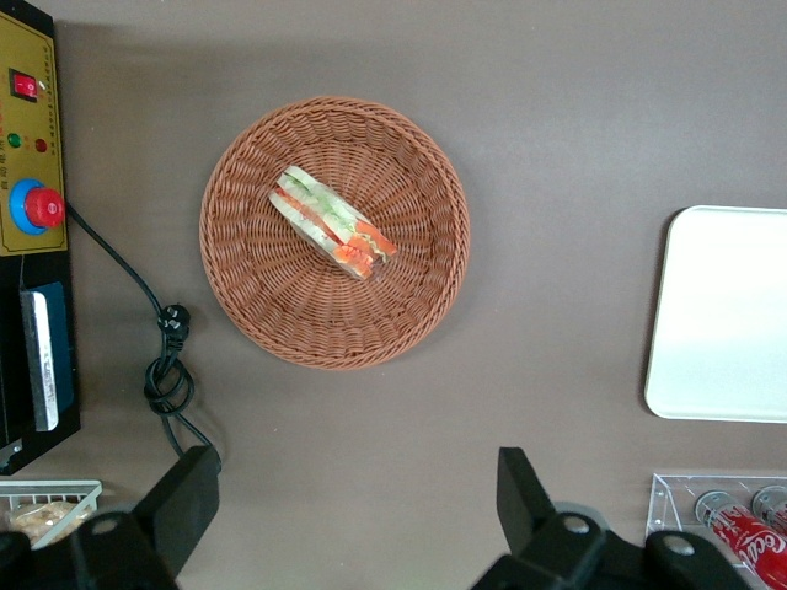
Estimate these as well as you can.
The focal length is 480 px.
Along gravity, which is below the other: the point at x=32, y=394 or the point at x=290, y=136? The point at x=290, y=136.
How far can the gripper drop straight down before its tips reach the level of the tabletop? ~42.1 cm.
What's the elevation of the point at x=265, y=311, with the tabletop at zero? ~2.9 cm.
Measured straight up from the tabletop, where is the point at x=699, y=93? ~0.0 cm.
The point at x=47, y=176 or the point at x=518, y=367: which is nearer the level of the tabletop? The point at x=518, y=367.
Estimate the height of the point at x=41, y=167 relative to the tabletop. ~4.9 cm.
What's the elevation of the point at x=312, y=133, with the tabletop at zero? ~2.7 cm.
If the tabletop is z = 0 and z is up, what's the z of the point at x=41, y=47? ~3.1 cm.
